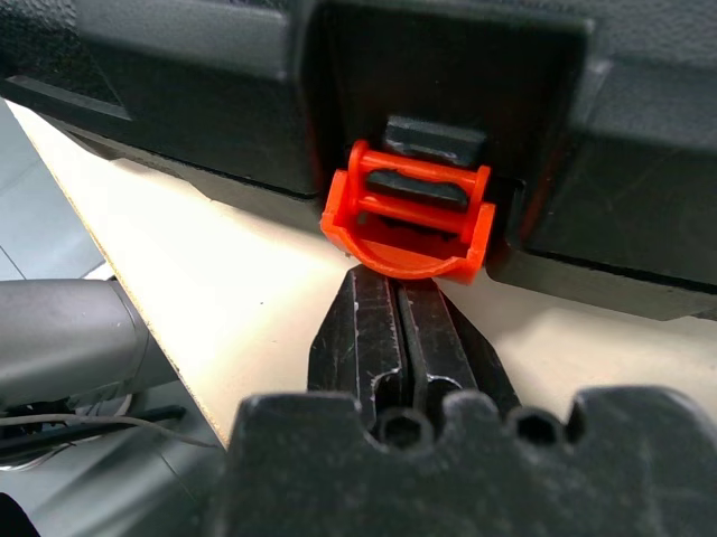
1. How wide is the orange latch, so I know how far to open the claw?
27 millimetres.
2. Give the depth of the orange latch relative to the camera.
76 millimetres.
